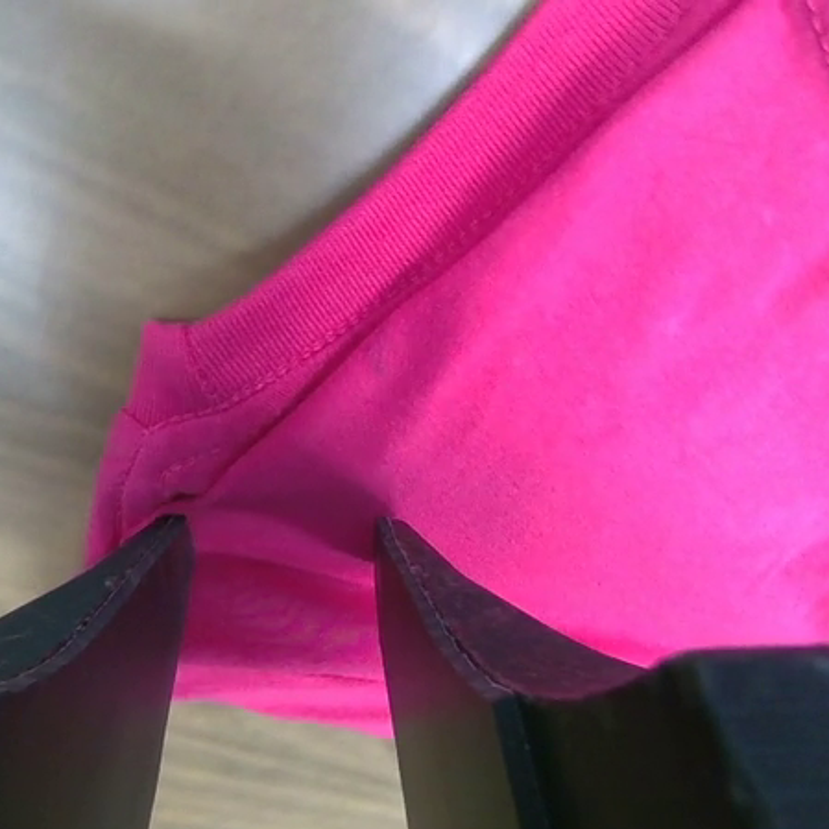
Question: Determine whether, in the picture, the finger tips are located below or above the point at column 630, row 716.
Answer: In the picture, the finger tips are above the point at column 630, row 716.

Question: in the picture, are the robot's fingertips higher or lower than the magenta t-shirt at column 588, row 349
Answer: In the picture, the robot's fingertips appear lower than the magenta t-shirt at column 588, row 349.

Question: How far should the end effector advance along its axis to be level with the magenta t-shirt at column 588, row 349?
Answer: Something like 2.2 cm.

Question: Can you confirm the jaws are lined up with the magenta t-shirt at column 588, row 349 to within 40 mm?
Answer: No

